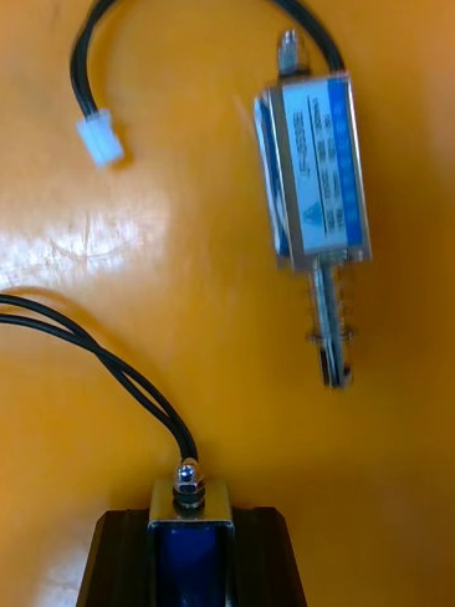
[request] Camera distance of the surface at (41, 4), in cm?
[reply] Looks like 8.7 cm.
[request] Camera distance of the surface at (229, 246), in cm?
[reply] Looks like 9.6 cm.
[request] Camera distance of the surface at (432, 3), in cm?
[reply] Looks like 9.1 cm.
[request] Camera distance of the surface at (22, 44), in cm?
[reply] Looks like 8.8 cm.
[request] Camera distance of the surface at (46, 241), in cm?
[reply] Looks like 9.4 cm.
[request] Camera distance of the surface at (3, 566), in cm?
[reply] Looks like 10.5 cm.
